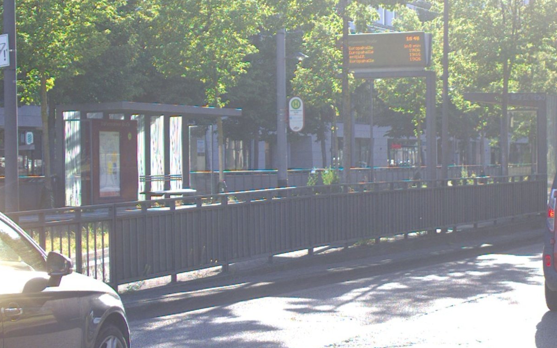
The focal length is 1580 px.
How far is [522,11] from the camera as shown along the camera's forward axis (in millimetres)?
34327

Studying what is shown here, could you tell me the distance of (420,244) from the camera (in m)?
25.4

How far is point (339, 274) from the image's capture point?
20368 mm

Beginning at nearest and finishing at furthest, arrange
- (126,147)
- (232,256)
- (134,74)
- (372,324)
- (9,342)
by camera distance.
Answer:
(9,342) → (372,324) → (232,256) → (126,147) → (134,74)

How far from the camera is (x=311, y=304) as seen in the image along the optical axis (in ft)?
57.1

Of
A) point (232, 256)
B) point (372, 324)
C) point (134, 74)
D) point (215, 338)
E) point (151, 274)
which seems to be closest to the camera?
point (215, 338)

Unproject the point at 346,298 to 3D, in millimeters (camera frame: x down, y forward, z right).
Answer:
(1444, 18436, 796)

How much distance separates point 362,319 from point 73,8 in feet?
74.2

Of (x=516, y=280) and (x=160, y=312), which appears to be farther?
(x=516, y=280)

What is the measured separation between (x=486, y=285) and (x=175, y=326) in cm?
672

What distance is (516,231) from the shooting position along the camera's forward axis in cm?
3088

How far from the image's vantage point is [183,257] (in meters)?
17.9

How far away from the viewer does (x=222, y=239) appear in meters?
18.9

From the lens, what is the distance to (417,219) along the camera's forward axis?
25.7m

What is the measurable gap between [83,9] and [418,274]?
61.7ft

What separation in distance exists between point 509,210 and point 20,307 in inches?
931

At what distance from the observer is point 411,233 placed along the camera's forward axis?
2540 centimetres

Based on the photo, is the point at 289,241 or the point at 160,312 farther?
the point at 289,241

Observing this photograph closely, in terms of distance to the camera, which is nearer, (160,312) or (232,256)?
(160,312)

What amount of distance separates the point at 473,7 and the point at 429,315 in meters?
18.0

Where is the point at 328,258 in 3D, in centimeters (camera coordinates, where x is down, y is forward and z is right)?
(115, 2152, 67)

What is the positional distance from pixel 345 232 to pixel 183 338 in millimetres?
8586

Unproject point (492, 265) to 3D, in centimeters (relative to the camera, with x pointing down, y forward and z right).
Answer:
(142, 2452, 332)
